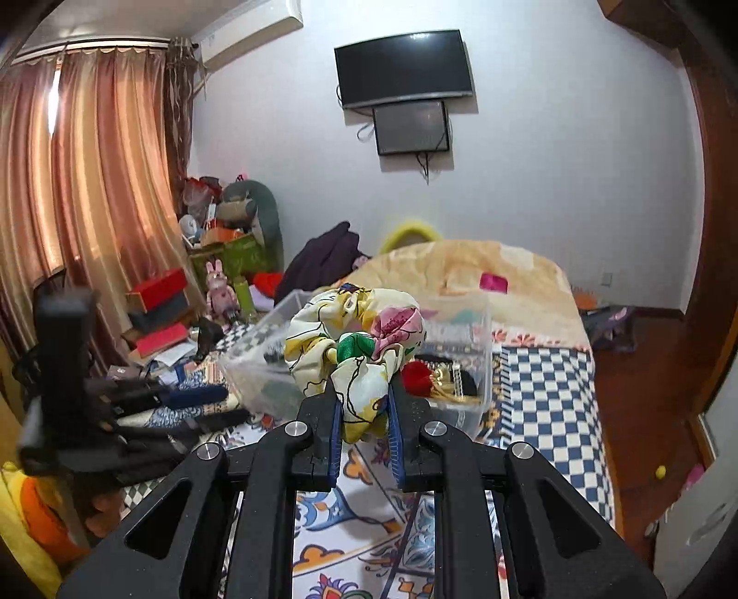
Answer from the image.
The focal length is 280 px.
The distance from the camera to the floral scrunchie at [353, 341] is 11.9 centimetres.
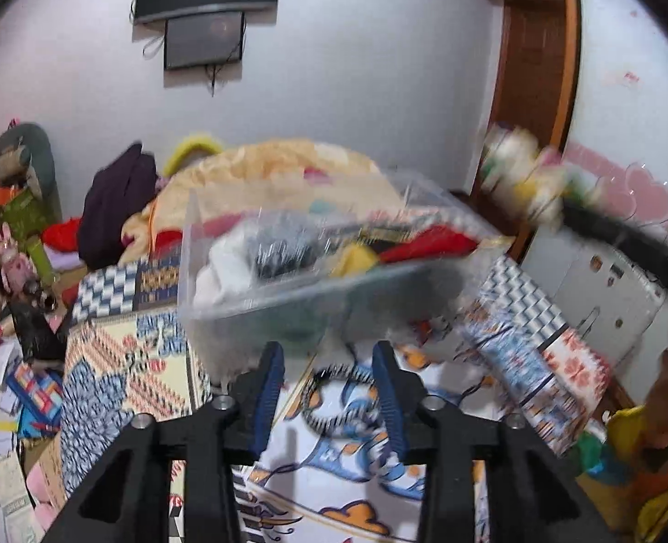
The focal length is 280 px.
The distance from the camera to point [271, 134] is 144.1 centimetres.
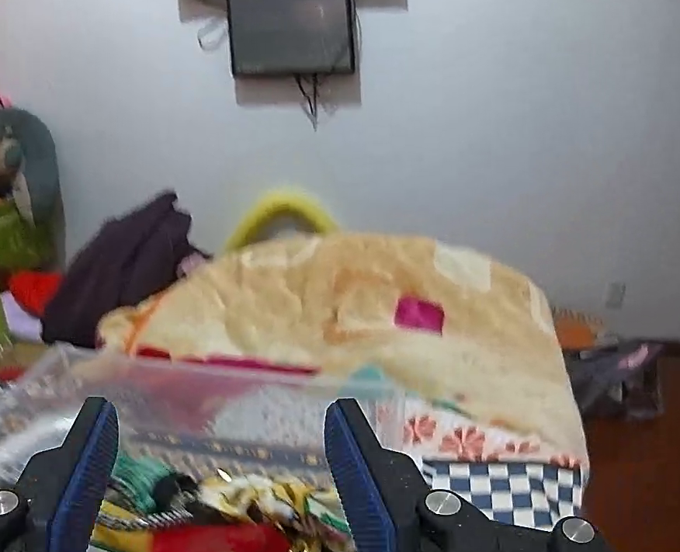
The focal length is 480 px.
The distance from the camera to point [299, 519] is 19.7 centimetres.
